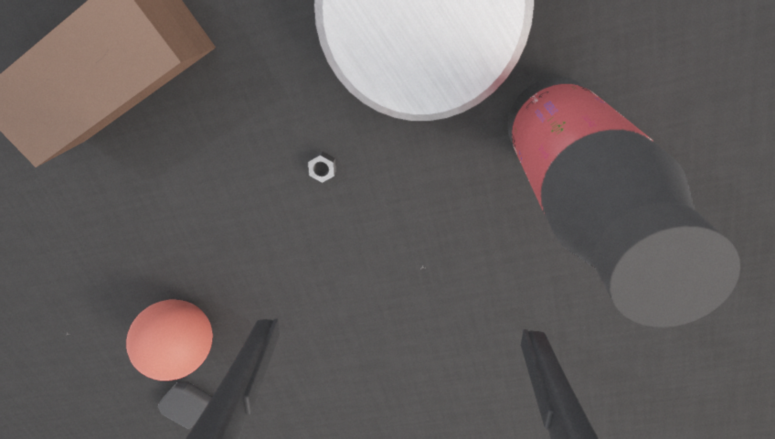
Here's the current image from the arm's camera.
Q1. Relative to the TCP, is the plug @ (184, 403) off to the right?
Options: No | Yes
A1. No

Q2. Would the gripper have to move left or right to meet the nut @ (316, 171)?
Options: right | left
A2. left

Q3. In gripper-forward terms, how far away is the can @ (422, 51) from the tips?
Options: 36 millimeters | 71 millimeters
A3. 71 millimeters

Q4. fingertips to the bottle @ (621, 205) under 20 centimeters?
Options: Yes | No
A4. Yes

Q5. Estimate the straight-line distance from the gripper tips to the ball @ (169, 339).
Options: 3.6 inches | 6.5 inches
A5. 6.5 inches

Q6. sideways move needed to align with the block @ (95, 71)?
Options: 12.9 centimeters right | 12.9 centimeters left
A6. 12.9 centimeters left

